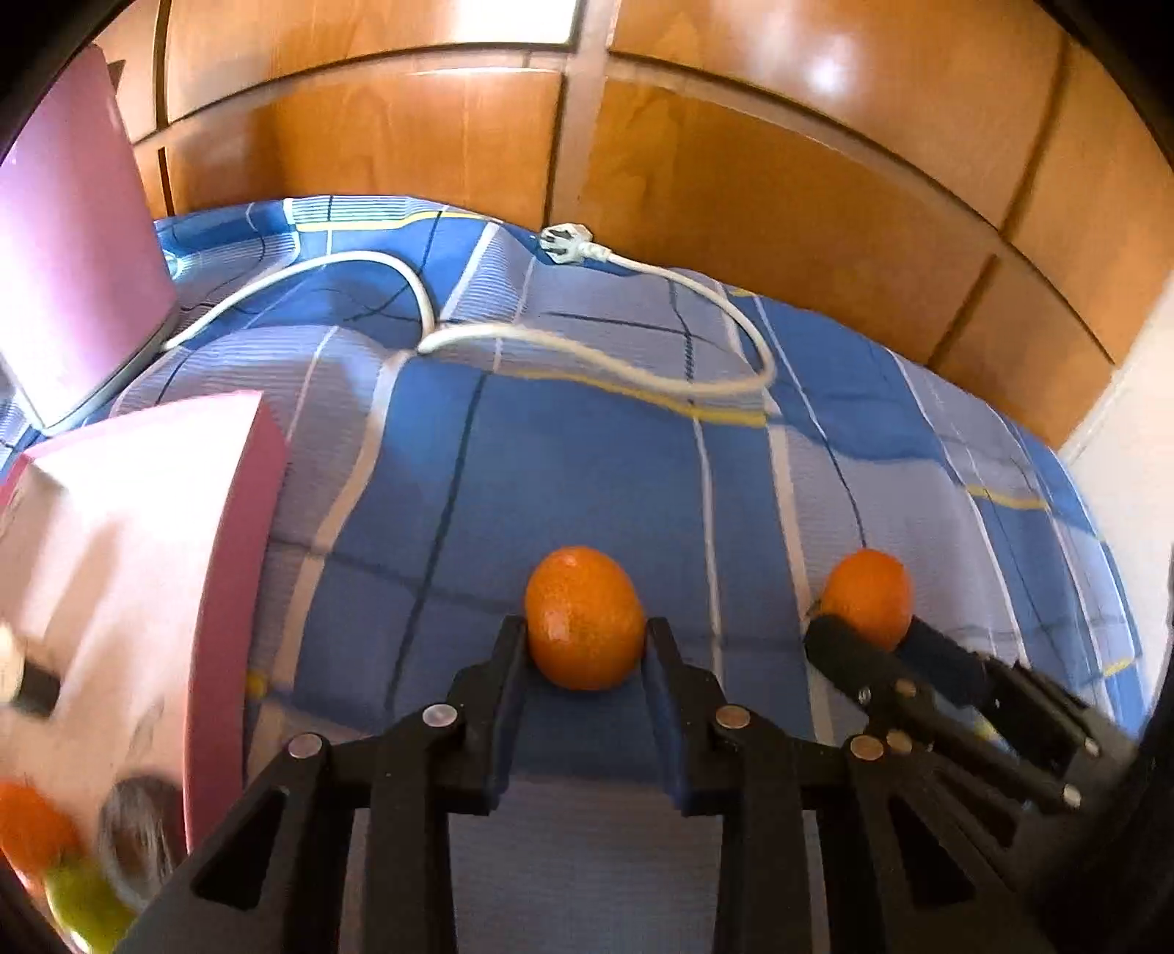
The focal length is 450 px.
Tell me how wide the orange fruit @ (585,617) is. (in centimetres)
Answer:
The real-world width of the orange fruit @ (585,617) is close to 3.0 cm.
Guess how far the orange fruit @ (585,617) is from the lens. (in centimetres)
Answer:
From the viewpoint of this photo, the orange fruit @ (585,617) is 10.3 cm away.
